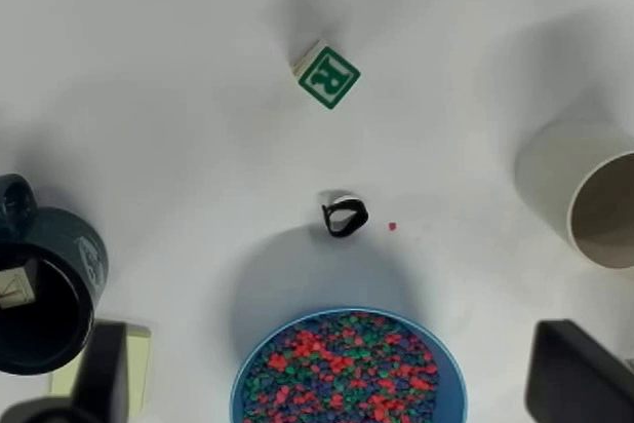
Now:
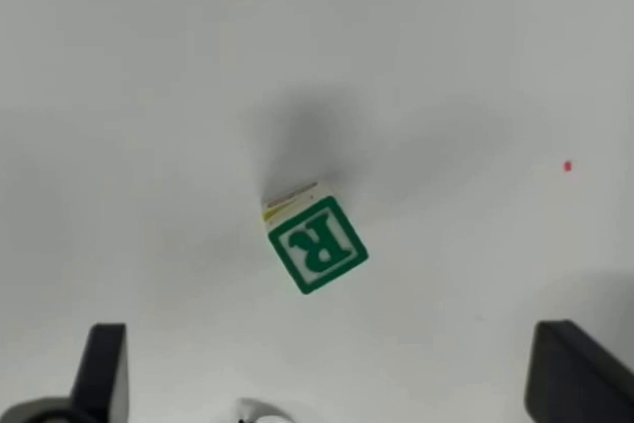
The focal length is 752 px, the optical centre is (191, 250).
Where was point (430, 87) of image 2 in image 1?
out of view
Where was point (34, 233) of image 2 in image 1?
[158, 135]
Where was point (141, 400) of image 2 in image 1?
[258, 215]
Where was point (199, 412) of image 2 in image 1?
[293, 210]
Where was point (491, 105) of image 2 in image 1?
out of view
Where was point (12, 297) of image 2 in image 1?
[158, 179]
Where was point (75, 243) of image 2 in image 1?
[185, 132]
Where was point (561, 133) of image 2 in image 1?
out of view
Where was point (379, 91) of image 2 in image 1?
out of view
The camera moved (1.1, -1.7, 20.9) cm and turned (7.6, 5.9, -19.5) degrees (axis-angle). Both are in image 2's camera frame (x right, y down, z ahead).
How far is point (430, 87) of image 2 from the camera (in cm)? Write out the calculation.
In image 1: out of view, so can't triangulate
Depth ≈ 33.2 cm
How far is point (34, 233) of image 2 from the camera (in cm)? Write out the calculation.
In image 1: (158, 135)
Lens distortion: small
Without the rotation = (158, 135) rotated by (-7.6, -5.9, 19.5) degrees = (106, 216)
Disparity in x = 106 − 34 = 72 px
Pixels from centre = 106 − 191 = -85 px
Depth = (focal length × move right − pixels from centre × move ahead) ÷ disparity = (752 × 1.1 − (-85) × 20.9) ÷ 72 = (827.2 − (-1776.5)) ÷ 72 = 2603.7 ÷ 72 = 36.2 cm
